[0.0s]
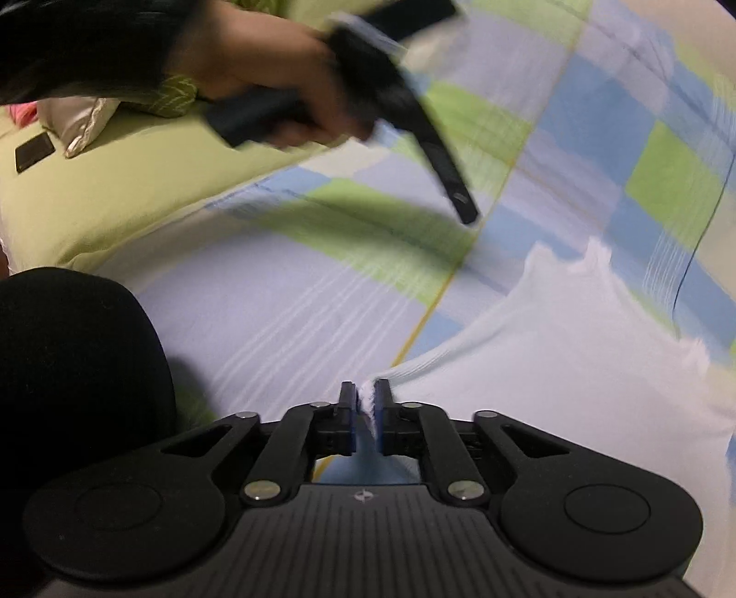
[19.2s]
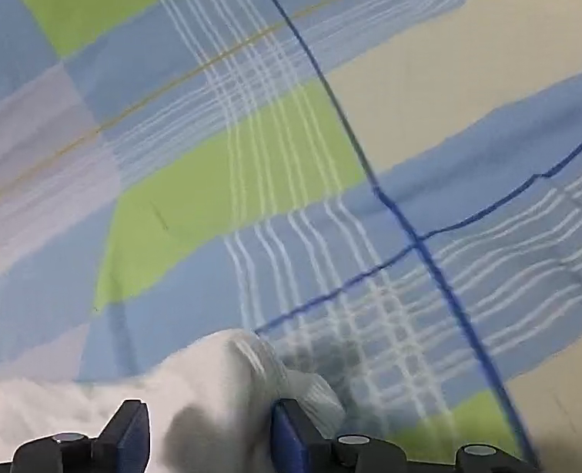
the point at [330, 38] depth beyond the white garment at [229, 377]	25.7 centimeters.
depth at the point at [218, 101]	41.8 centimeters.
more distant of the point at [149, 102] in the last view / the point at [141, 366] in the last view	The point at [149, 102] in the last view.
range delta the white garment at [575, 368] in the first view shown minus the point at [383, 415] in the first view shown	11.9 centimeters.
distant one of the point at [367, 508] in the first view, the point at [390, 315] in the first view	The point at [390, 315] in the first view.
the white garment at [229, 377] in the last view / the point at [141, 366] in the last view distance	11.4 centimeters.
